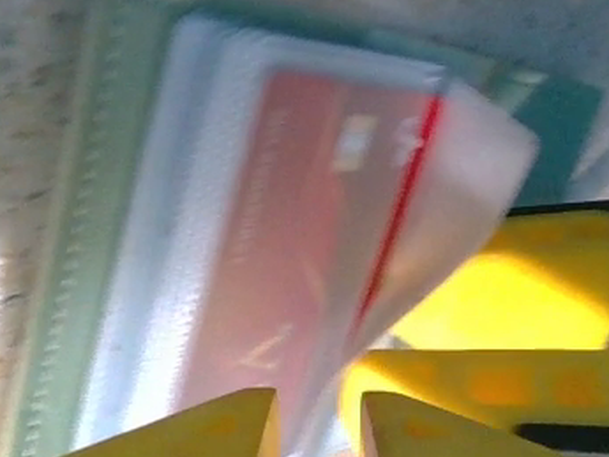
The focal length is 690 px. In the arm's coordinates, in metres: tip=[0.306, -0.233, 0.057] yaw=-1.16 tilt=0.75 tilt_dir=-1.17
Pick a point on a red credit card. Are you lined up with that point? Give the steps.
Red credit card: pixel (292, 210)
Where the gripper would land if it went straight down: (184, 310)
Offset right in the picture ~ 0.022 m
Offset up in the picture ~ 0.011 m
Picture right, in the arm's axes = (cos(yaw), sin(yaw)) = (cos(-1.16), sin(-1.16)) = (0.399, -0.917)
Picture up, in the arm's axes = (-sin(yaw), cos(yaw)) = (0.917, 0.399)
Move = offset right * picture right + offset up * picture up = 0.022 * (0.399, -0.917) + 0.011 * (0.917, 0.399) = (0.019, -0.016) m
New position = tip + move = (0.306, -0.233) + (0.019, -0.016) = (0.325, -0.249) m
Distance to move = sqrt(0.019**2 + (-0.016)**2) = 0.025 m
Lined up (within 0.02 m)? 0.025 >= 0.02, so no
